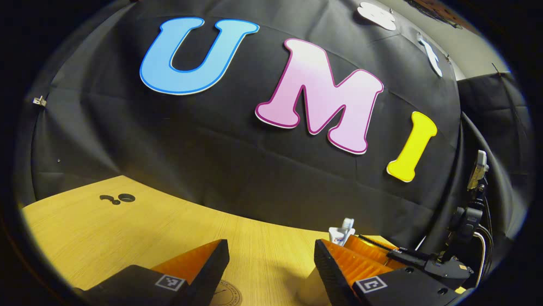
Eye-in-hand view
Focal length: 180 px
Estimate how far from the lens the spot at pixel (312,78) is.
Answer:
It's roughly 44.1 cm from the lens.
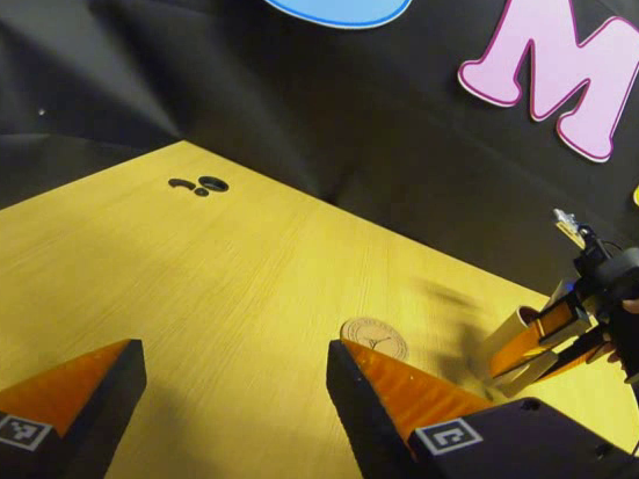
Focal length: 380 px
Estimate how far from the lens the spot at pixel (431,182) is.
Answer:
It's roughly 65.1 cm from the lens.
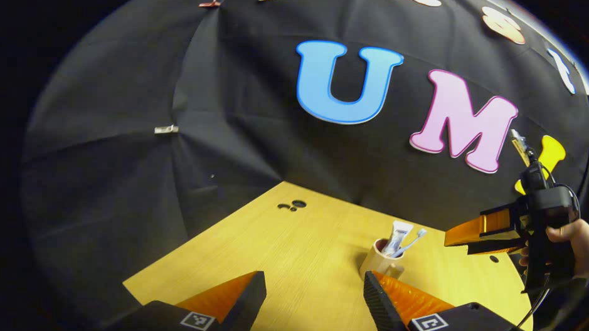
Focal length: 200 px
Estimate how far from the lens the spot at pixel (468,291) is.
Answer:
It's roughly 29.2 cm from the lens.
